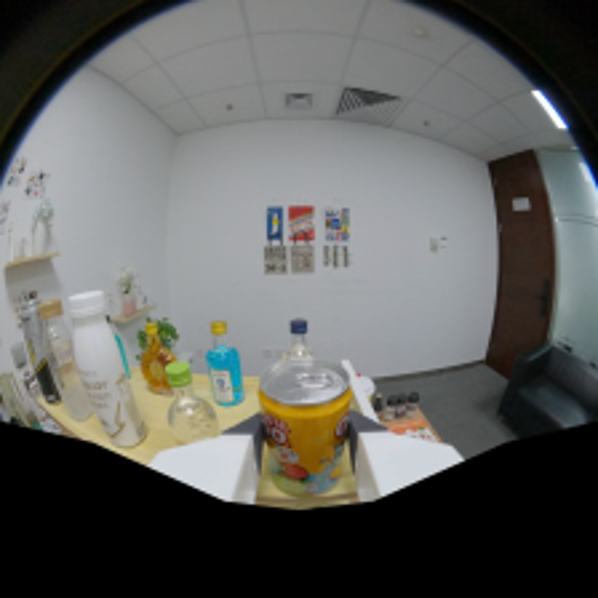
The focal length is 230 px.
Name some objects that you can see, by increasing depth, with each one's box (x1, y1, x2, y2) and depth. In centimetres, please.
- clear glass bottle: [166, 360, 219, 443], 13.2 cm
- blue liquid bottle: [206, 320, 246, 406], 23.1 cm
- amber liquid bottle: [141, 323, 176, 395], 24.0 cm
- clear glass bottle: [382, 395, 395, 422], 61.4 cm
- green potted plant: [117, 267, 139, 315], 118.5 cm
- green potted plant: [136, 318, 179, 360], 129.0 cm
- wall poster: [288, 206, 315, 240], 184.4 cm
- wall poster: [326, 208, 350, 243], 185.5 cm

